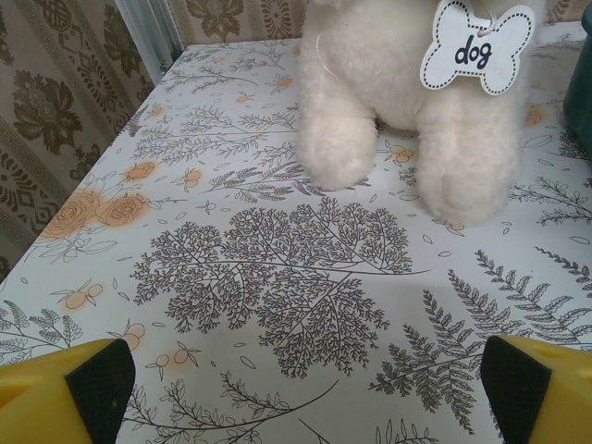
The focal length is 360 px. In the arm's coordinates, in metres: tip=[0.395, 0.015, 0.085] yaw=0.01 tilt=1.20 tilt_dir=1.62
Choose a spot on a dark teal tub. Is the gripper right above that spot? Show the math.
Dark teal tub: pixel (578, 99)
Going straight down, the gripper lands at: (326, 424)
Offset right in the image ≈ 0.163 m
Offset up in the image ≈ 0.159 m
Image right, in the arm's axes = (cos(yaw), sin(yaw)) = (cos(0.01), sin(0.01)) = (1.000, 0.010)
Image up, in the arm's axes = (-sin(yaw), cos(yaw)) = (-0.010, 1.000)
Move = offset right × image right + offset up × image up = 0.163 × (1.000, 0.010) + 0.159 × (-0.010, 1.000) = (0.161, 0.161) m
Target = tip + move = (0.395, 0.015) + (0.161, 0.161) = (0.556, 0.176) m
Distance to move = √(0.161² + 0.161²) = 0.228 m
Lined up (within 0.02 m)? 0.228 ≥ 0.02, so no
